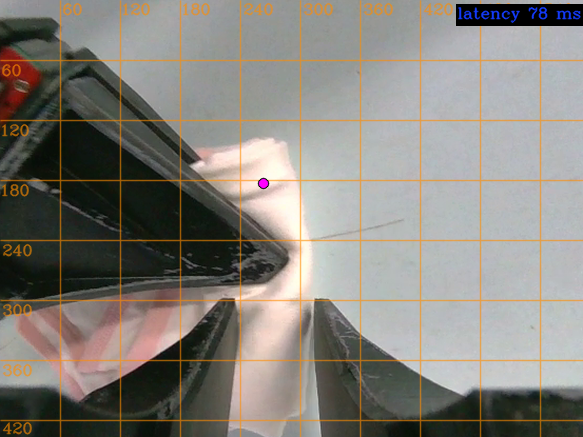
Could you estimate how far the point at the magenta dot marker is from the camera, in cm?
15.5
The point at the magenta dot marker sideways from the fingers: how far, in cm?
left: 0.4
